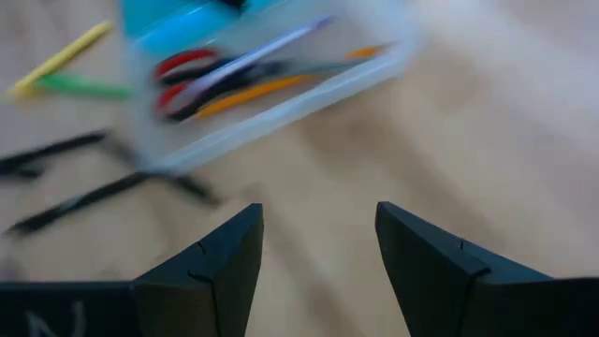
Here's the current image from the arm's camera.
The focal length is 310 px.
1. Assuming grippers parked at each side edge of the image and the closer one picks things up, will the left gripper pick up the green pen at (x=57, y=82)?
Yes
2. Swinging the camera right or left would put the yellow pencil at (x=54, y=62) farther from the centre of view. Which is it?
Right
